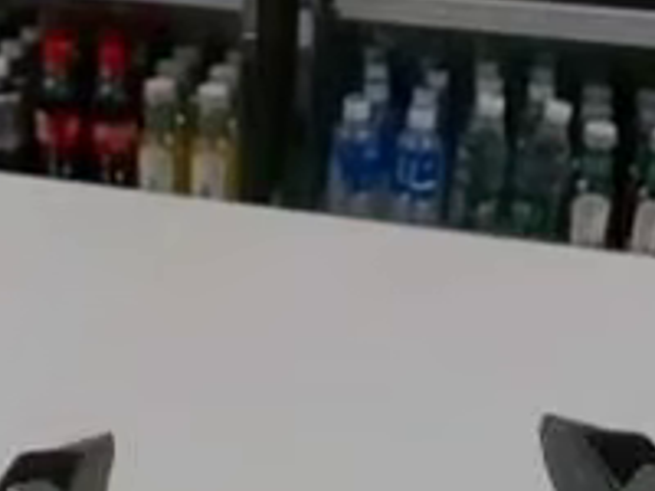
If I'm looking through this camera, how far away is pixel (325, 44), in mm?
1264
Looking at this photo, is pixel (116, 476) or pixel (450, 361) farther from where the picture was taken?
pixel (450, 361)
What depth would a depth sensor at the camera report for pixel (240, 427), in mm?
445
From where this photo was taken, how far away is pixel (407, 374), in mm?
483
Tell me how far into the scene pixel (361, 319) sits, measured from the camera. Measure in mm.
517
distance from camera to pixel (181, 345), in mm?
490
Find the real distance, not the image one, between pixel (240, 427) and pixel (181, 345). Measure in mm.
62
